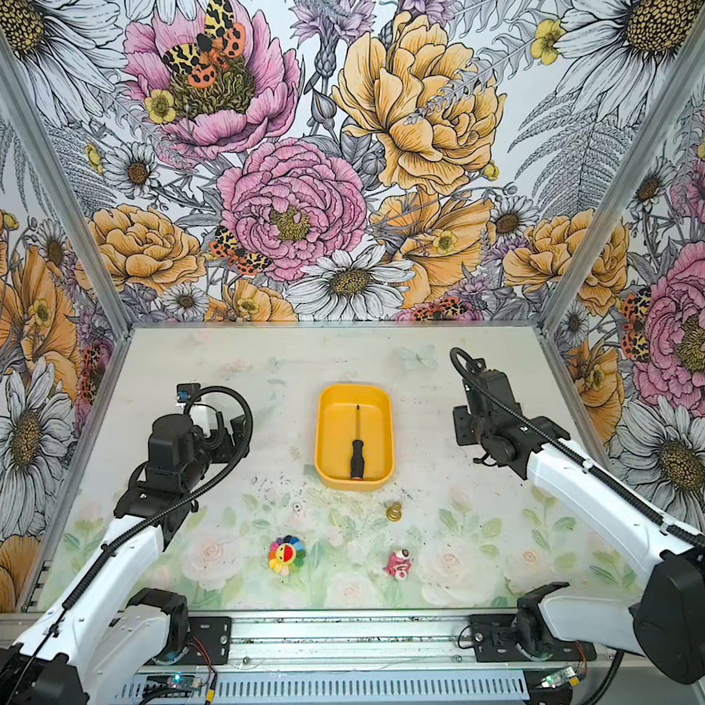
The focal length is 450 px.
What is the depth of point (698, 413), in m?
0.794
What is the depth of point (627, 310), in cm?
97.0
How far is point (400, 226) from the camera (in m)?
1.052
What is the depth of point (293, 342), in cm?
121.8
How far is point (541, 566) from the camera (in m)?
0.836
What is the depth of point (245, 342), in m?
1.224
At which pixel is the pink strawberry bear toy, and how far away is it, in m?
(399, 564), 0.794 m
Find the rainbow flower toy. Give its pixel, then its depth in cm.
(286, 554), 83.4 cm
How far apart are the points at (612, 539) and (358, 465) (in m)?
0.511
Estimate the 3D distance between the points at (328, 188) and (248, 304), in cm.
40.0
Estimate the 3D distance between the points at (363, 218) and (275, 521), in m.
0.695
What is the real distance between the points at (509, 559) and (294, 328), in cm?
75.6
